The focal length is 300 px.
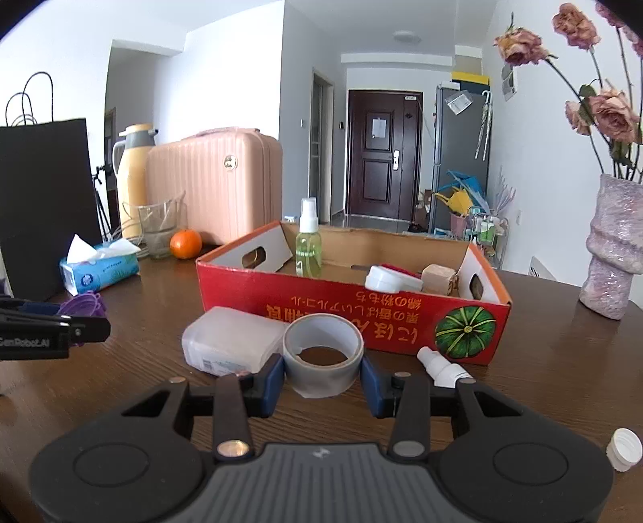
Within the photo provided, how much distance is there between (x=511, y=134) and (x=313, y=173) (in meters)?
2.545

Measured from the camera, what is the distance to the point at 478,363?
26.5 centimetres

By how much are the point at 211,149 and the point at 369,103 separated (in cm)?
450.0

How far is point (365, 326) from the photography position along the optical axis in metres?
0.281

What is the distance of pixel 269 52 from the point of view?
2.184 metres

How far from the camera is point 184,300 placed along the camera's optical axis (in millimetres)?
380

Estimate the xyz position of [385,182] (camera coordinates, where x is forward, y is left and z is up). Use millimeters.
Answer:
(4453, -984, 1713)

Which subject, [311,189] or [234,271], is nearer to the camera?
[234,271]

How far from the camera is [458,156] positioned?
2.500 m

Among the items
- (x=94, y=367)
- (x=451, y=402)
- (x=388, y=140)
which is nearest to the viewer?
(x=451, y=402)

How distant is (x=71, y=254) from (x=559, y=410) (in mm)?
664

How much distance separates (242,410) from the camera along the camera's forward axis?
0.239 ft

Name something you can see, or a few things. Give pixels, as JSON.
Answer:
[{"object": "flush ceiling light", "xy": [406, 36]}]

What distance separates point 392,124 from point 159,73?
3438 millimetres

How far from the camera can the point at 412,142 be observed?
4.045 m

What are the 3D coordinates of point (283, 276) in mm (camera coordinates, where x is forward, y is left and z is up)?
(282, 38, 14)

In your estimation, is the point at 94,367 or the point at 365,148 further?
the point at 365,148

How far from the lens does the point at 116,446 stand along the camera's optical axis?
0.047 m
